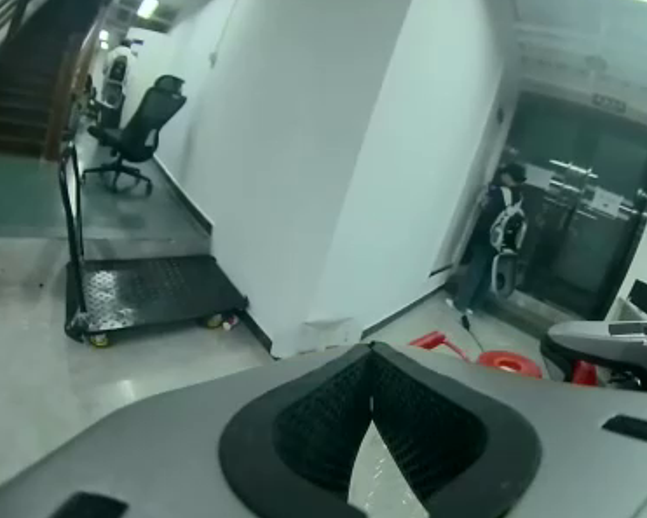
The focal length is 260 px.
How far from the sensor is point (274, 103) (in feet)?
4.40

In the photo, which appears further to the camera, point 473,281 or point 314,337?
point 473,281

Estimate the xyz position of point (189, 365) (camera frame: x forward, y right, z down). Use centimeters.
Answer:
(129.4, -68.5, 55.2)

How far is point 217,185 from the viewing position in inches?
72.61

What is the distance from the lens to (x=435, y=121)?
1.25 metres

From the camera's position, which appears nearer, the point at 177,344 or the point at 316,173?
the point at 316,173

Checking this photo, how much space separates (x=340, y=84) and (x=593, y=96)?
2671 millimetres

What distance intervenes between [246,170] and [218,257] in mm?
674

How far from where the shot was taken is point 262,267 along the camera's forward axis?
149.4 cm

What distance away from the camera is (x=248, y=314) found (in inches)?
64.44

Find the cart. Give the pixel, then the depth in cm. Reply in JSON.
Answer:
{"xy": [145, 286], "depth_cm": 141.6}

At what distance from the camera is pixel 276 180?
135.3 cm

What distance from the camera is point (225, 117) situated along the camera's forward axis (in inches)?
69.03

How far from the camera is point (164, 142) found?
290.7 cm

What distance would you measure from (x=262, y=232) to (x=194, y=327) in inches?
27.49

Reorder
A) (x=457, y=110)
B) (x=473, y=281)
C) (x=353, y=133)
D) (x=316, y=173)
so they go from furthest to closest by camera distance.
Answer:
(x=473, y=281) > (x=457, y=110) > (x=316, y=173) > (x=353, y=133)

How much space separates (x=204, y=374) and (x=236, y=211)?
0.95 metres

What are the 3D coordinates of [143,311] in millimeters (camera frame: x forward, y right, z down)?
(1262, -915, 288)
